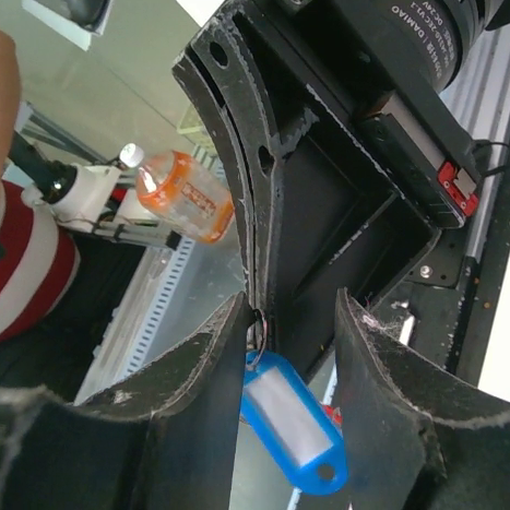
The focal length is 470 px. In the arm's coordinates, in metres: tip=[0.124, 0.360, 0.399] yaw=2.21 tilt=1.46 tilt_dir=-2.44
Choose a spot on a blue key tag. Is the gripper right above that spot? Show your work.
Blue key tag: at (283, 412)
Spot straight below the gripper: (294, 304)
Error right in the picture: about -0.010 m
Error up in the picture: about -0.031 m
Picture right, in the arm's axes = (cos(yaw), sin(yaw)) = (cos(2.21), sin(2.21)) = (-0.597, 0.803)
Picture up, in the arm's axes = (-sin(yaw), cos(yaw)) = (-0.803, -0.597)
Move = error right * picture right + error up * picture up = -0.010 * (-0.597, 0.803) + (-0.031) * (-0.803, -0.597) = (0.031, 0.010) m
Target = tip + move = (0.124, 0.360) + (0.031, 0.010) = (0.155, 0.370) m
Distance to move = sqrt(0.031^2 + 0.010^2) = 0.033 m
Lined up (within 0.02 m)? 0.033 >= 0.02, so no
